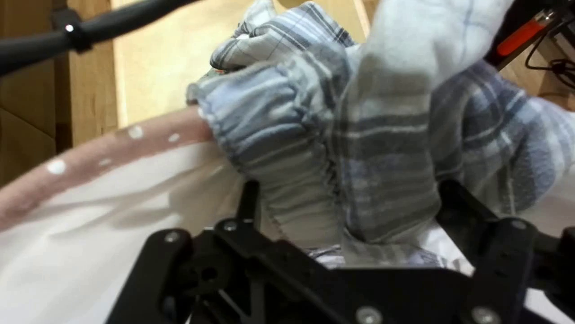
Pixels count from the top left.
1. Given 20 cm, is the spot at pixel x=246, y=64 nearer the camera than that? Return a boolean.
False
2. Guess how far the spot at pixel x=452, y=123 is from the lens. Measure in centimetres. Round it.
Around 14 cm.
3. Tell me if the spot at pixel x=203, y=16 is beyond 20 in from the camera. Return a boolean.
True
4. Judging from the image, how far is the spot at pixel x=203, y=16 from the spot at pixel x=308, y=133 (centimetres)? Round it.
60 cm or so.
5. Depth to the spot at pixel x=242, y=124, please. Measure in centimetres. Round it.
13 cm from the camera.
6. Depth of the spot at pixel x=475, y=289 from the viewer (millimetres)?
Maybe 77 mm.
